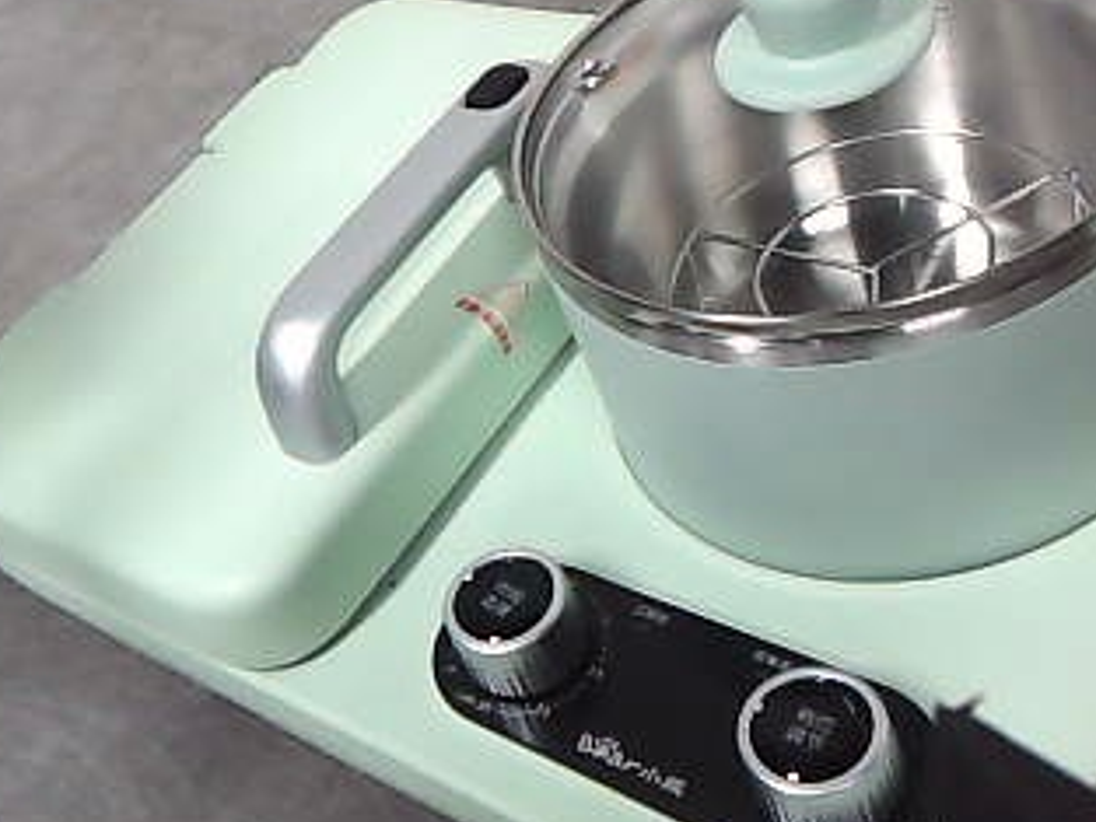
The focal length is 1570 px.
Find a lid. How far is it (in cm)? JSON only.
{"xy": [880, 117], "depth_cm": 37.0}
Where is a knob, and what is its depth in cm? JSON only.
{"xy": [821, 746], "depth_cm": 34.1}
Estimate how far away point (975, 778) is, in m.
0.111
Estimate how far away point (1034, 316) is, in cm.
32.6
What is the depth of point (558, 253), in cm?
36.6
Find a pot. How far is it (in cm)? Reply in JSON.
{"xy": [936, 211], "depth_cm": 37.6}
